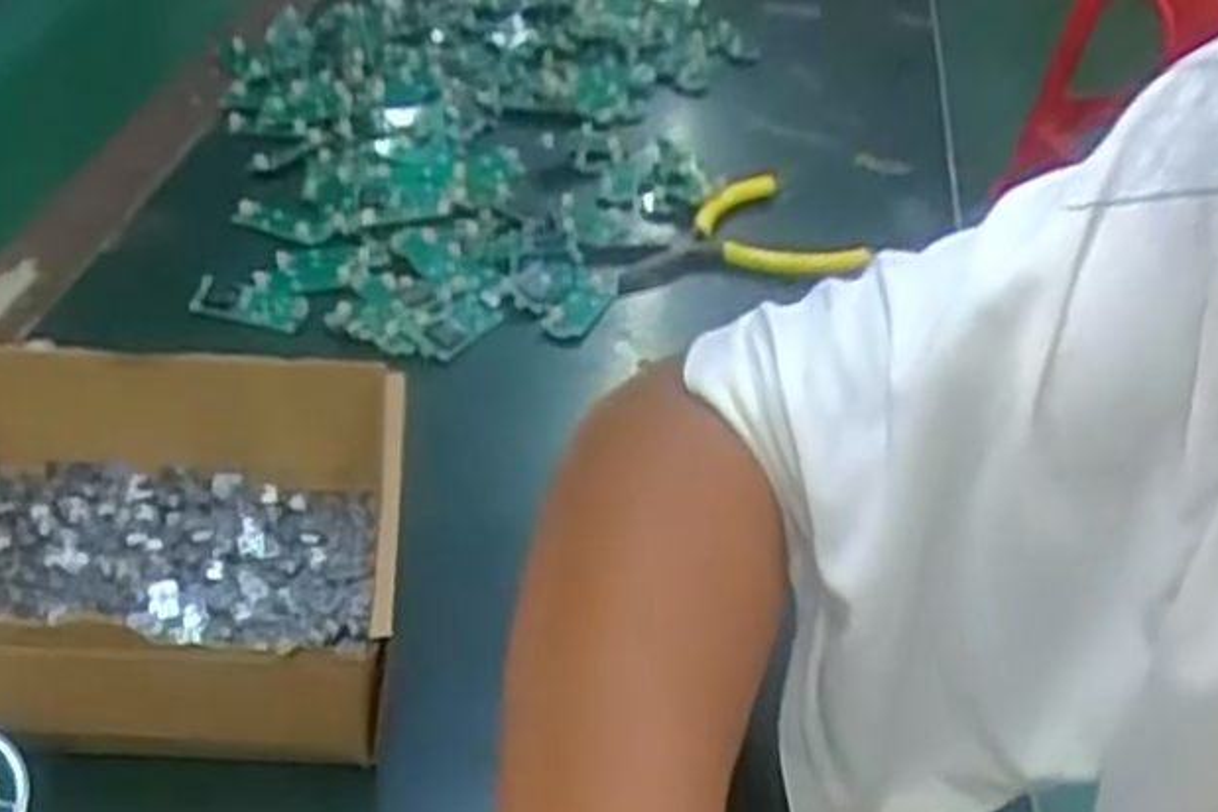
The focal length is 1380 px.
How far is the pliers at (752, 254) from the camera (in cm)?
66.9
